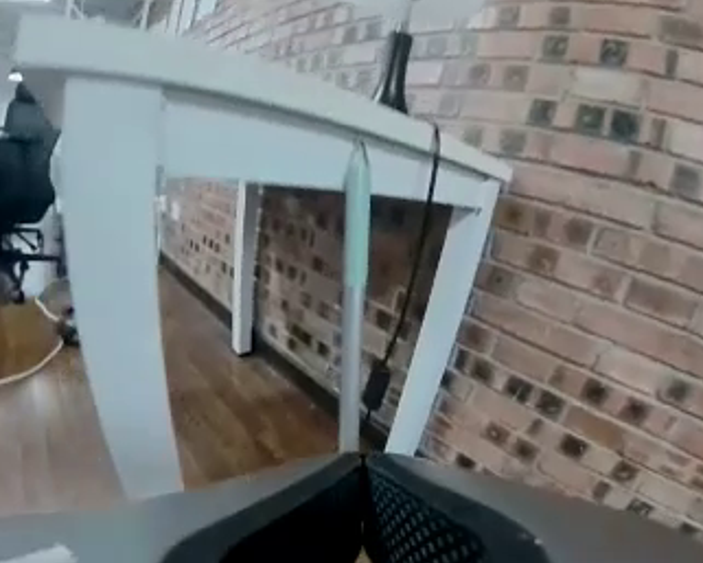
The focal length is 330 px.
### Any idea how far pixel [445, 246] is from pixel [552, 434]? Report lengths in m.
about 0.414 metres

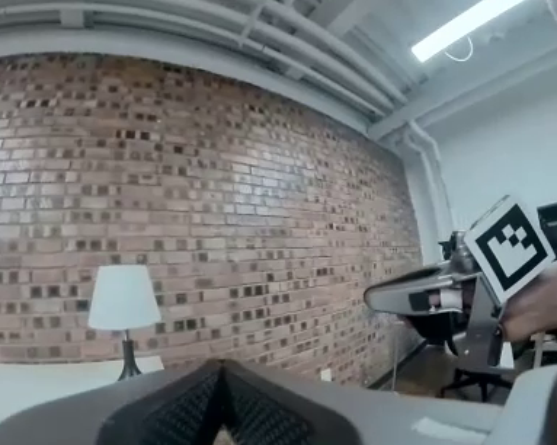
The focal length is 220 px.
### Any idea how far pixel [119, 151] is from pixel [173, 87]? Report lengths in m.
about 0.551 metres

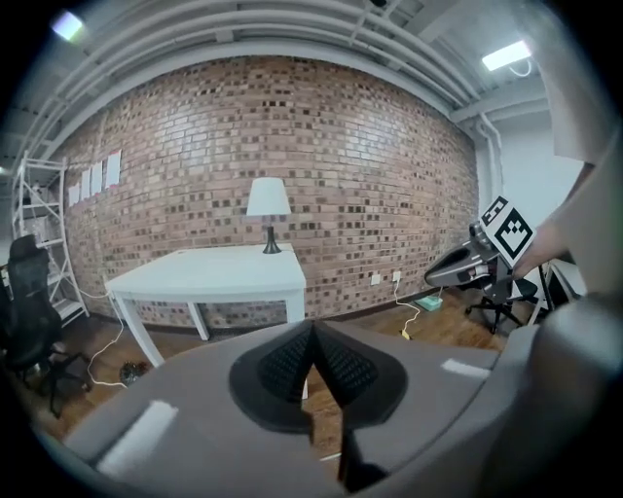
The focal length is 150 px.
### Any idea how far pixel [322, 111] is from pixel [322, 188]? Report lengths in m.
about 0.613 metres

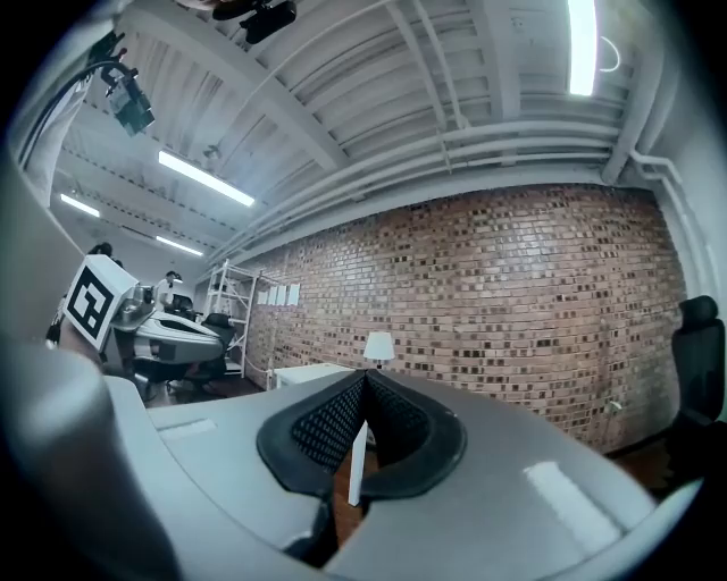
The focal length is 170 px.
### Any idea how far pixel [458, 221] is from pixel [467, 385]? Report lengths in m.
about 1.316 metres

